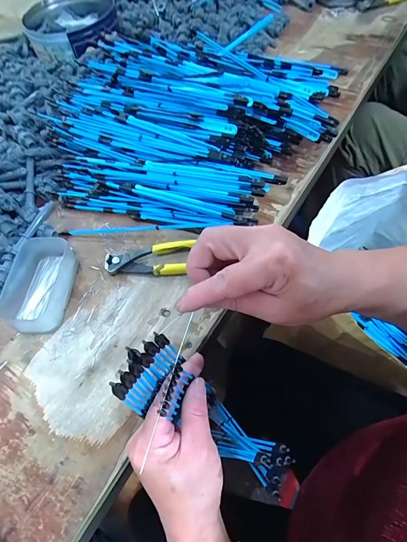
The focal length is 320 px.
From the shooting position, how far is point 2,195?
0.44m

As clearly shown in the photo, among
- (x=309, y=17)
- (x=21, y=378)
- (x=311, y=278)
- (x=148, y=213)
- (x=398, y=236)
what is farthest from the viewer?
(x=309, y=17)

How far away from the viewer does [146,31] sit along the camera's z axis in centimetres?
80.9

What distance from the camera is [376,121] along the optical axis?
0.69 meters

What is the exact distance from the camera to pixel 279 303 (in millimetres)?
206

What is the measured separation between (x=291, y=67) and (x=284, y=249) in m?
0.55

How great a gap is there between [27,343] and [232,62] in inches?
19.55

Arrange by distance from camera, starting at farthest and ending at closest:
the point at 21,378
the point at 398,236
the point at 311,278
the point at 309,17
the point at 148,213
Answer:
1. the point at 309,17
2. the point at 398,236
3. the point at 148,213
4. the point at 21,378
5. the point at 311,278

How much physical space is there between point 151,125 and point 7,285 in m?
0.29

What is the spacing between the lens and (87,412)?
0.32 meters

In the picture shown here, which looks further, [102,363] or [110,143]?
[110,143]

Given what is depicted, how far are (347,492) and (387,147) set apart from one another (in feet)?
2.22

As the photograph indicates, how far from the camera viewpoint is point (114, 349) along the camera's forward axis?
355mm

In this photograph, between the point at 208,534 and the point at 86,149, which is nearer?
the point at 208,534

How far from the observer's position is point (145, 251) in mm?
417

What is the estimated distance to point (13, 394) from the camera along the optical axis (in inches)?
13.09

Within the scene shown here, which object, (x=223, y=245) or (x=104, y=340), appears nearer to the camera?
(x=223, y=245)

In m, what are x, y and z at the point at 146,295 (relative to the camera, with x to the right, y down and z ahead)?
(-0.071, 0.034, 0.394)

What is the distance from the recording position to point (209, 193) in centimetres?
43.5

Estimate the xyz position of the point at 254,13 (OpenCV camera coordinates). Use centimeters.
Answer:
(11.8, -58.0, 80.4)

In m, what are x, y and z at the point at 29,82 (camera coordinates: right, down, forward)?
(-0.312, -0.332, 0.618)

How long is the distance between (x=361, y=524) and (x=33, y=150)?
1.932ft

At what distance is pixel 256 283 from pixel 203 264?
4.1 cm
